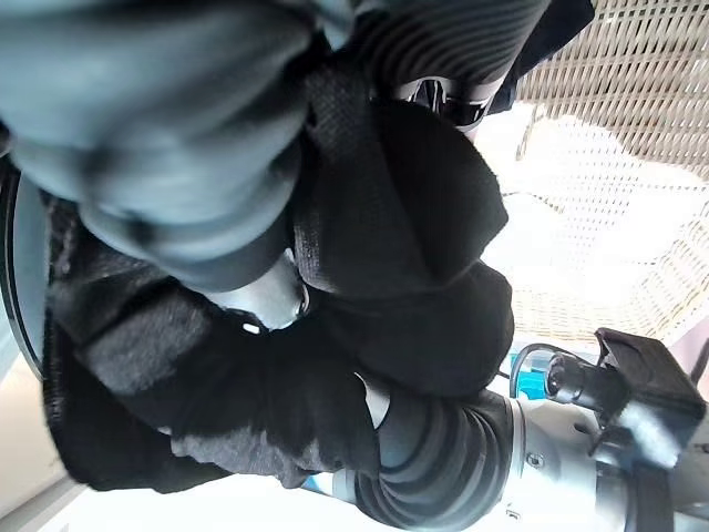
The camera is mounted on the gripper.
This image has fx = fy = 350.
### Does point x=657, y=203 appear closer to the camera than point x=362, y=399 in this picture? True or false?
False

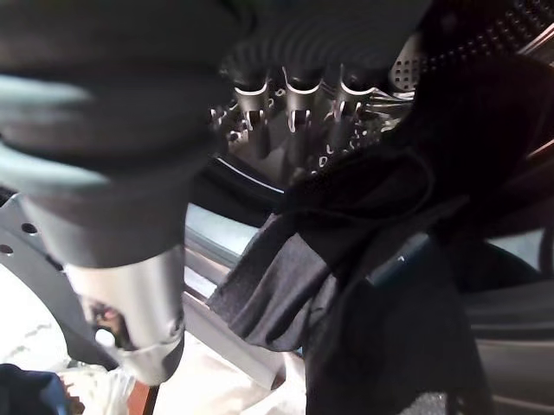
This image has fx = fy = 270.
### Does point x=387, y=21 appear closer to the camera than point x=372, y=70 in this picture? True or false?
True

